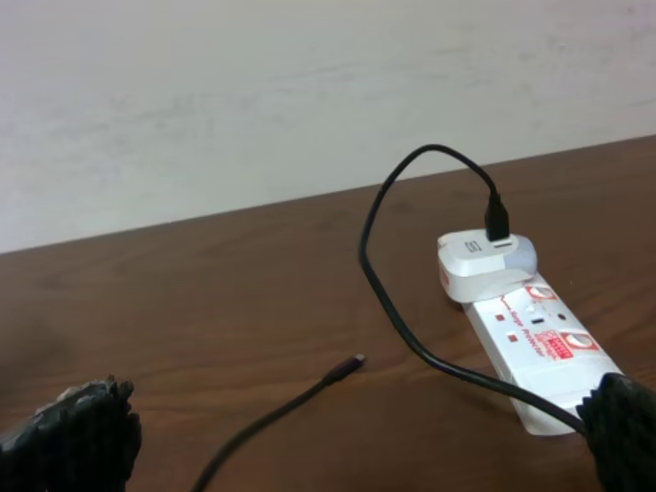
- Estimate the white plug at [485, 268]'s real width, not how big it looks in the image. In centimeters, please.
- Roughly 6.9cm.
